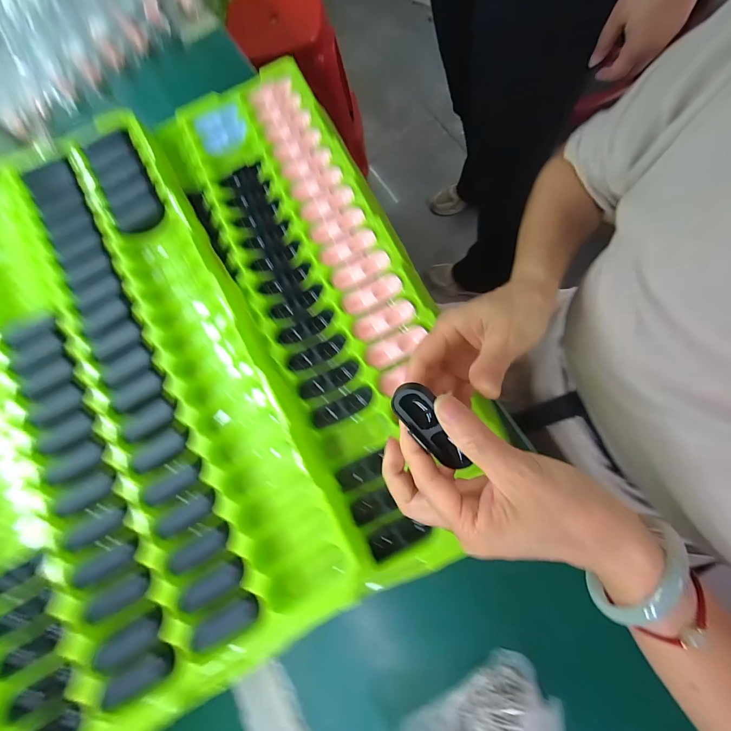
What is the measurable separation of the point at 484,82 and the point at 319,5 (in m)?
0.680

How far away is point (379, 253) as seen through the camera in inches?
13.82

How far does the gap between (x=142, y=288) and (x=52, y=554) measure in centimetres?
25.5

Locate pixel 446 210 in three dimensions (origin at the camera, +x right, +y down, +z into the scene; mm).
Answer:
(294, -560, 1190)

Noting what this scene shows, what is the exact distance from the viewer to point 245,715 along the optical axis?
0.295 metres

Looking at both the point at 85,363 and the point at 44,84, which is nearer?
the point at 85,363

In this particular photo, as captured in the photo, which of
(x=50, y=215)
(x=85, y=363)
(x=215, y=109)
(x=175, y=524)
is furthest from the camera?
(x=215, y=109)

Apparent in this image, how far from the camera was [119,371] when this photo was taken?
325 millimetres

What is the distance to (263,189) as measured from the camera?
15.40 inches

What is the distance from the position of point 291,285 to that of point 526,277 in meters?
0.234

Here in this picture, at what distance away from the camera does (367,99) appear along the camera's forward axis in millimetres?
1263

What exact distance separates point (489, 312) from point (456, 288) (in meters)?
0.915

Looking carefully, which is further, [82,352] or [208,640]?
[82,352]

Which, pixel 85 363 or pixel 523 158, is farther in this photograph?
pixel 523 158

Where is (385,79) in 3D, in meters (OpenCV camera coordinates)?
(0.076, -1.072, 1.235)

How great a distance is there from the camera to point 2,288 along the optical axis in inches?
13.97

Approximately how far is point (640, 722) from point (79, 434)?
0.532 m

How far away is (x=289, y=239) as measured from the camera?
1.217ft

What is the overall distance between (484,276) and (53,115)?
1.032 meters

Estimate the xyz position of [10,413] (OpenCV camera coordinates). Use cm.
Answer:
(-34.0, 4.6, 31.6)

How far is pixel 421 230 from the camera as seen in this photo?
47.99 inches

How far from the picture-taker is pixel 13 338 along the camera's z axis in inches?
13.26

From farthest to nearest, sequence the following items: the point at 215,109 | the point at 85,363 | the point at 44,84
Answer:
the point at 44,84
the point at 215,109
the point at 85,363
